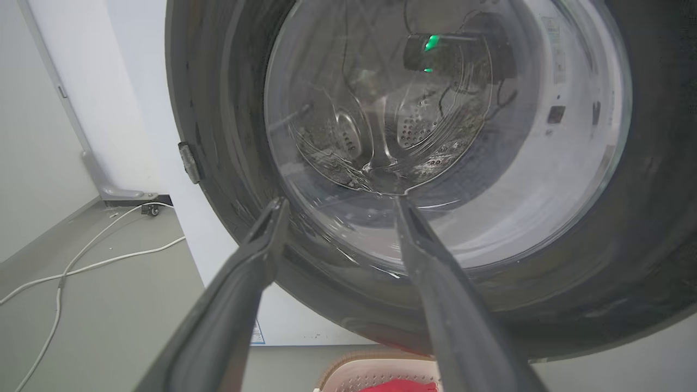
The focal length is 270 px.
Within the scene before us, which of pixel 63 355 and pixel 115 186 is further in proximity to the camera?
pixel 115 186

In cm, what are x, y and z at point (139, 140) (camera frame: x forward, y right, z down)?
(91.5, -72.1, -16.7)

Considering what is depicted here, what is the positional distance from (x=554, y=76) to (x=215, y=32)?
370 millimetres

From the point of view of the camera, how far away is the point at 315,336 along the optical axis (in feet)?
1.672

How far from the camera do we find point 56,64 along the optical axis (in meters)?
0.787

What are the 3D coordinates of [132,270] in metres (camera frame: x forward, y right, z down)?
(0.761, -0.624, 0.240)

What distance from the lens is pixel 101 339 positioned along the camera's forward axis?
0.578 m

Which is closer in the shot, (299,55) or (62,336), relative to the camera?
(299,55)

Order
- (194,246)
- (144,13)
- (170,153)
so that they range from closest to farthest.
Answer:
(144,13)
(170,153)
(194,246)

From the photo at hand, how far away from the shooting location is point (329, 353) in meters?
0.534

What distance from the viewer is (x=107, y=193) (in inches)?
38.66

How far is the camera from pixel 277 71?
302 mm

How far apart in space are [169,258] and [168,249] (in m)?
0.053

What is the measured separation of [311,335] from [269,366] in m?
0.111

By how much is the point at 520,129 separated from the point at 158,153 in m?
0.457

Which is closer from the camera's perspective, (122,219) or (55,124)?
(55,124)

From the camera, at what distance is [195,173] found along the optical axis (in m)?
0.304

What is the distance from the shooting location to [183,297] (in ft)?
2.220

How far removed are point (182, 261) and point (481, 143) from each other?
2.789ft

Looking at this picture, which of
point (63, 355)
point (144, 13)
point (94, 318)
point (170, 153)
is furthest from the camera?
point (94, 318)

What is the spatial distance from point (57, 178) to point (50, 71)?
0.341 meters

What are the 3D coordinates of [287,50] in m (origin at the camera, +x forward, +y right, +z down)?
(0.293, -0.065, -0.152)

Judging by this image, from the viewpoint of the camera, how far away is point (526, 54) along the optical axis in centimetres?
29.5
